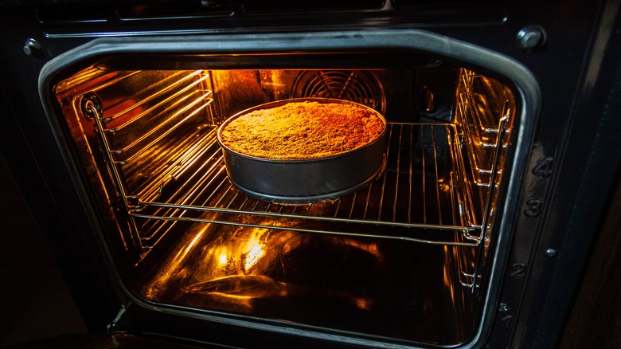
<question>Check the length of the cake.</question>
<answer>Roughly 23 cm</answer>
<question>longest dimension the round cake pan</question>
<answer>Roughly 19 cm</answer>
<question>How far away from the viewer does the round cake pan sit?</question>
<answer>Roughly 58 cm</answer>
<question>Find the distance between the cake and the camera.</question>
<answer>Roughly 67 cm</answer>
